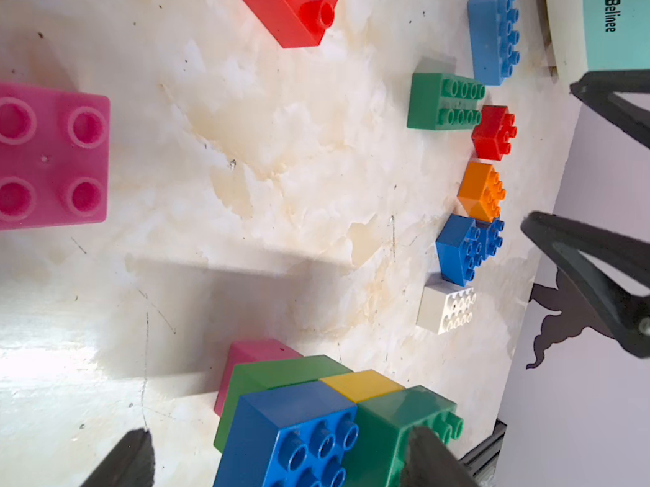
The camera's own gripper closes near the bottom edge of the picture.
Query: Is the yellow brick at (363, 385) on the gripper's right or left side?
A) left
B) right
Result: B
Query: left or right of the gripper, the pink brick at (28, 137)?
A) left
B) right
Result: A
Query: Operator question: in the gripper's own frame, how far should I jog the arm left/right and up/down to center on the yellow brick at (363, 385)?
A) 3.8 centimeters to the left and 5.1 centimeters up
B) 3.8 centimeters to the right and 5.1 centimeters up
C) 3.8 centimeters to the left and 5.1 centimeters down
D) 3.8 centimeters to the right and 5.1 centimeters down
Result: D
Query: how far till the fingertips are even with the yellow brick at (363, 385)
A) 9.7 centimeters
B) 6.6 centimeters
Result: B
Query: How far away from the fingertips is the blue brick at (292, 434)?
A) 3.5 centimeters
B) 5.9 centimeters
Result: A
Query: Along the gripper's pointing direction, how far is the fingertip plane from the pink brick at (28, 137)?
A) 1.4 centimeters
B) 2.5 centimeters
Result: B
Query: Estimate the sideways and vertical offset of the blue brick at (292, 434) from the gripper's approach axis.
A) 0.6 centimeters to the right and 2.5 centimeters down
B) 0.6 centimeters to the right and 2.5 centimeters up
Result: A
